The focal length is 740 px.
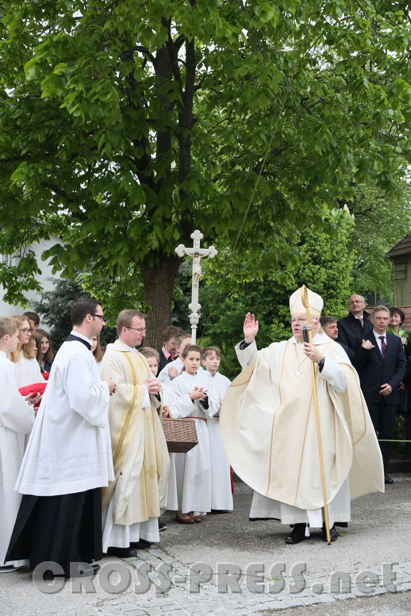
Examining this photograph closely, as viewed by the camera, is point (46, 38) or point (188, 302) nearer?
point (46, 38)

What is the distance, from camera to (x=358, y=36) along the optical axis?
9.48 m

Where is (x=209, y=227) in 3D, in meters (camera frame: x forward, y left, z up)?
(10.37, -0.05, 1.12)

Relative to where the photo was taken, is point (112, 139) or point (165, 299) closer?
point (112, 139)

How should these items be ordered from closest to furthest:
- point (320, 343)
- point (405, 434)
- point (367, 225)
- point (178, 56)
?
point (320, 343) < point (405, 434) < point (178, 56) < point (367, 225)

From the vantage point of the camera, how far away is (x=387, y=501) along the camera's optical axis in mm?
8430

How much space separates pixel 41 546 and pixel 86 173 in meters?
6.03

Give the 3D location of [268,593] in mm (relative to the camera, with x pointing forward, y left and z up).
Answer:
(5027, -425, -1935)

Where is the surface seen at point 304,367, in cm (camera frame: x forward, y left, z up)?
(699, -93, -57)

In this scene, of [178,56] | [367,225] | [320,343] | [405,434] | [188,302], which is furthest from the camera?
[367,225]

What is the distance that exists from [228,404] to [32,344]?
1984mm

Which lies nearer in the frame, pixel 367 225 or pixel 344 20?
pixel 344 20

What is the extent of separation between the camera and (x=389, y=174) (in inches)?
391

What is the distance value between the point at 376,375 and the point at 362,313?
949 mm

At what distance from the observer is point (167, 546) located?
6352 millimetres

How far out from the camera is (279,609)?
4.71 m

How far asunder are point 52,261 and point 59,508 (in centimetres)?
588

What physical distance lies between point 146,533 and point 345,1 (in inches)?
284

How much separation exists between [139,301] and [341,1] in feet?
25.0

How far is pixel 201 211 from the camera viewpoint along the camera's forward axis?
10.5 metres

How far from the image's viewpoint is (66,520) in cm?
536

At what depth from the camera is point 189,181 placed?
10.1 metres

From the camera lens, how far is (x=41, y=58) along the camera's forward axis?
27.6ft
